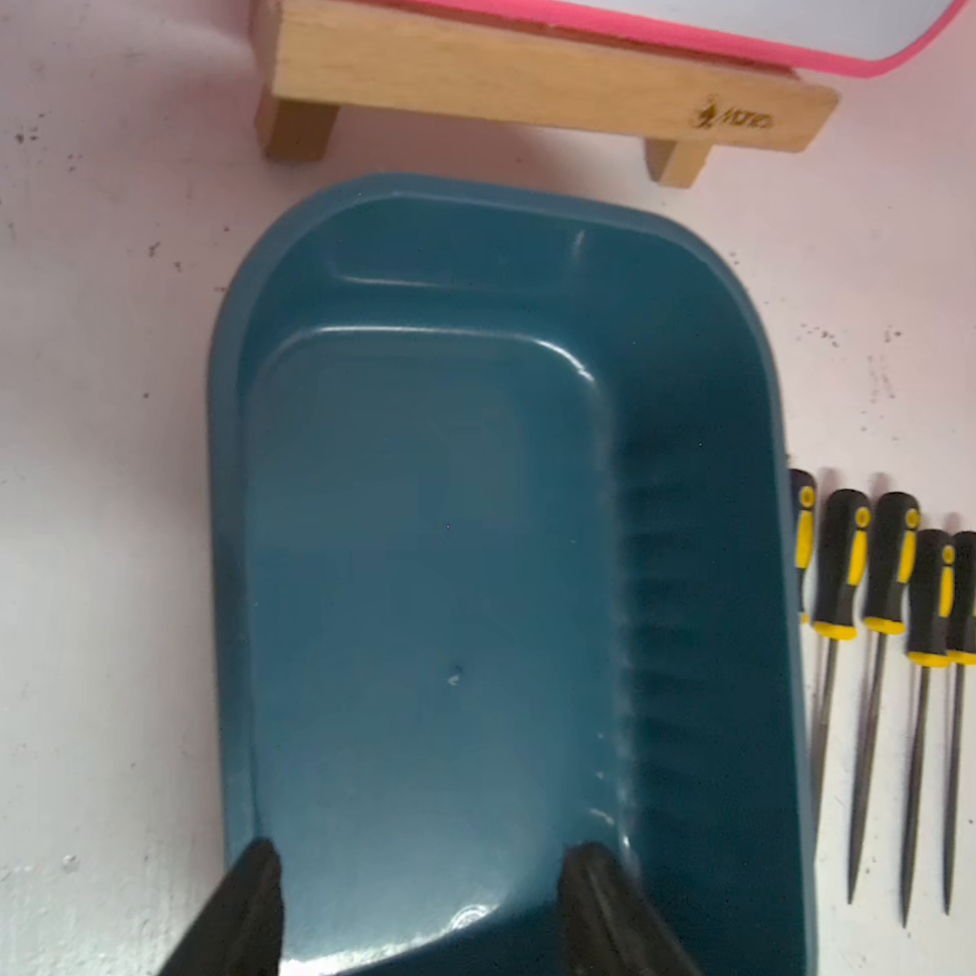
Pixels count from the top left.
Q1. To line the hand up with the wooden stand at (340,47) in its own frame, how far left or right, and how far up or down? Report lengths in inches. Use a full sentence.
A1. The in-plane displacement from the gripper axis to the wooden stand at (340,47) amounts to 0.7 inches left and 4.1 inches up.

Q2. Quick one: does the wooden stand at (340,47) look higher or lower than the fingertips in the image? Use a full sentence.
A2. In the image, the wooden stand at (340,47) appears higher than the fingertips.

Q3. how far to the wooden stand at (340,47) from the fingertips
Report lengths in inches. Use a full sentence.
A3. The gap between the jaw tips and the wooden stand at (340,47) is about 6.3 inches.

